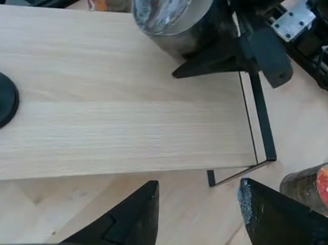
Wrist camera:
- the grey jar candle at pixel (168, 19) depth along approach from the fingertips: 15 centimeters
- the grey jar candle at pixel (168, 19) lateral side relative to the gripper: left
